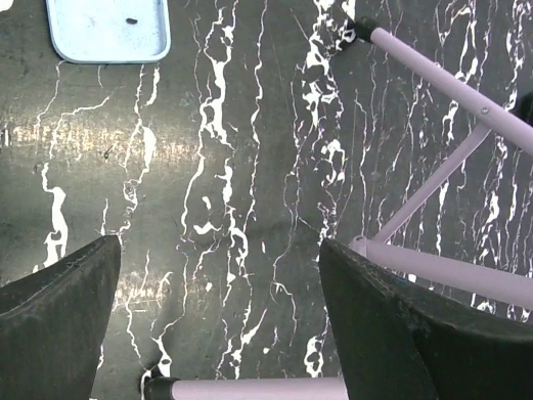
Query: Fingertips to the light blue phone case, what's the distance (m)?
Result: 0.194
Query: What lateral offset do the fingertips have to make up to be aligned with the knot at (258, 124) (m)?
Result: No knot visible
